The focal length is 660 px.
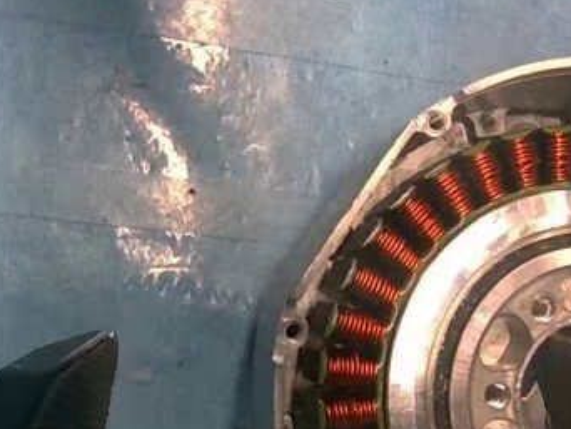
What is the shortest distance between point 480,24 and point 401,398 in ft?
0.262

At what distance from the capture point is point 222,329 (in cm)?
12.4

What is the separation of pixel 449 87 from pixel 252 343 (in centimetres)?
6.5

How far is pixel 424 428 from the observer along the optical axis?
0.103 m

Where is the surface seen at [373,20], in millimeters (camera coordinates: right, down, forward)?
(17, -38, 135)

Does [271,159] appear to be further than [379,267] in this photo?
Yes

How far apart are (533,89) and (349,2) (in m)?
0.041

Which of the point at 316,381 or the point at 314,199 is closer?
the point at 316,381

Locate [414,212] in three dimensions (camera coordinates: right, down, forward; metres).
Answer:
(0.021, 0.000, 0.107)

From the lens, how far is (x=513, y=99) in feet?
0.374

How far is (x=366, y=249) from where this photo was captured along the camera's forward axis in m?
0.106

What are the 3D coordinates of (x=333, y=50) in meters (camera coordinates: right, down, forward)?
(0.009, -0.032, 0.133)

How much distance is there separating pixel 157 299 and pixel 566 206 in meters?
0.073

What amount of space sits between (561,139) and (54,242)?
89mm

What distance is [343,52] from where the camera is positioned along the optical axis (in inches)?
5.24

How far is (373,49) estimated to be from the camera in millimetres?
134

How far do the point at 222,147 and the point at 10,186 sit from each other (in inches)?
1.55

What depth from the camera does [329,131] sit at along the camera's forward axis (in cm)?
13.2

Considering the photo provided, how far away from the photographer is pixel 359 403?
0.102 metres

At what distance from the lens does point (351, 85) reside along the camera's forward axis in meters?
0.133
